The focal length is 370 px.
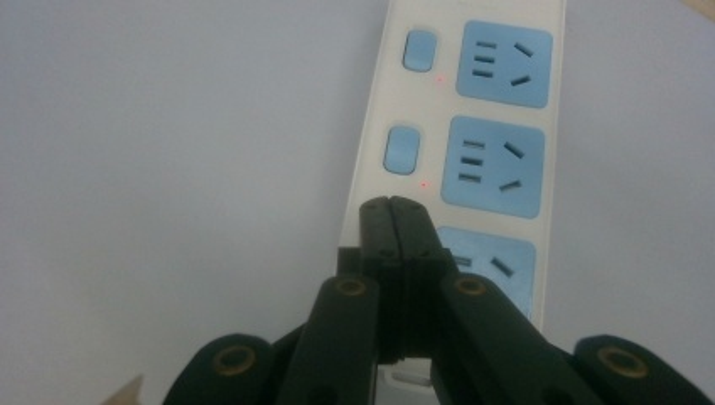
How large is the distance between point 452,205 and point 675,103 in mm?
133

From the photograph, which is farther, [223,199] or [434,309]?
[223,199]

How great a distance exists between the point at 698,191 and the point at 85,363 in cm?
27.1

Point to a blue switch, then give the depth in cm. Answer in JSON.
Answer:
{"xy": [400, 151], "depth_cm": 13.6}

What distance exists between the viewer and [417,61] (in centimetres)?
14.4

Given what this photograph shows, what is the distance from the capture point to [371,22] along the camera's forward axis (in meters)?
0.183

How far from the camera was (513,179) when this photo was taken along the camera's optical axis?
0.431 ft

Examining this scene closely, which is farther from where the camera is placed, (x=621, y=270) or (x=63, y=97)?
(x=63, y=97)

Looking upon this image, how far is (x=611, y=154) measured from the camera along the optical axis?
0.546 ft

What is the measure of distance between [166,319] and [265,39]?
0.137 metres

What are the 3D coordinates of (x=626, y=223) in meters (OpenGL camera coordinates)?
(0.118, -0.009, -0.159)

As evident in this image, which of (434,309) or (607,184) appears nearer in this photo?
(434,309)

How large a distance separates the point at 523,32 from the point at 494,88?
0.094ft

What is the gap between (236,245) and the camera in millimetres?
157

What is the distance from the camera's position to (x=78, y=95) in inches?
6.87

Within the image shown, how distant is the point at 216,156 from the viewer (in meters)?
0.167

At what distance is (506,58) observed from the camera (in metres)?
0.144

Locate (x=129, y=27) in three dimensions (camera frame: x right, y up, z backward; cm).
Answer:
(-11.5, 8.8, -18.4)
